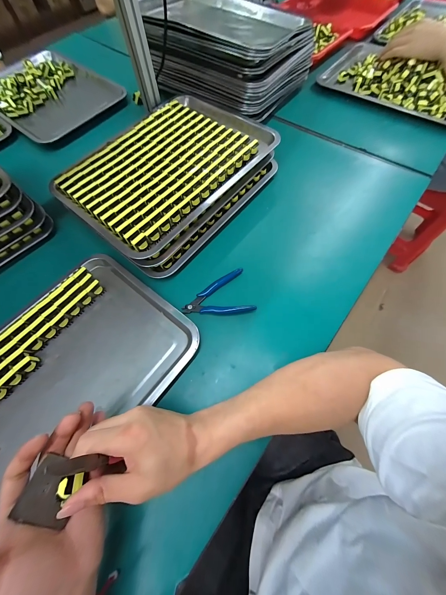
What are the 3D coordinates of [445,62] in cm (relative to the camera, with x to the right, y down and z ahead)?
(50.9, -53.7, 49.9)

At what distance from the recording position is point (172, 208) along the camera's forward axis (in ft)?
1.215

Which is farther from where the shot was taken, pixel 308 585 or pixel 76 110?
pixel 76 110

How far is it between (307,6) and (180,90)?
2.324 ft

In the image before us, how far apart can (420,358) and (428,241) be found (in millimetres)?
554

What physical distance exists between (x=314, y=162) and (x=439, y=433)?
0.543m

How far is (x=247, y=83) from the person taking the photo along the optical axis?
0.476 m

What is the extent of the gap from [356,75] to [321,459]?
0.970 metres

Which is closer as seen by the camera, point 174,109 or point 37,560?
point 37,560

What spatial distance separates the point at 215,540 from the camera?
1.310ft

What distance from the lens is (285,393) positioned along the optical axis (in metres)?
0.253

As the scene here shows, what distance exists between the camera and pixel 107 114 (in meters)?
0.617

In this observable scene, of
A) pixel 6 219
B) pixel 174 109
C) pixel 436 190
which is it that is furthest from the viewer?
pixel 436 190

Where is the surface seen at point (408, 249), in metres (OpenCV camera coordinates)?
(0.930, -0.241, 1.094)

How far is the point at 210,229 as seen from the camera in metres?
0.427

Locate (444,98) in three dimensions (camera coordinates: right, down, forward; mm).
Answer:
(524, -469, 515)

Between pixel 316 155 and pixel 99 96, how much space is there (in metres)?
0.699

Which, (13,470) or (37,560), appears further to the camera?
(13,470)

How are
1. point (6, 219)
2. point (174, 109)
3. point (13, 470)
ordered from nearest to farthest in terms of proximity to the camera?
point (13, 470) → point (6, 219) → point (174, 109)

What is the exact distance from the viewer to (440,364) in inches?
39.86

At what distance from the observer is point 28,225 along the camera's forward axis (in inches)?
16.47

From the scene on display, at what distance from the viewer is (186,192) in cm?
38.8

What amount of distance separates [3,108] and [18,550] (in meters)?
0.928
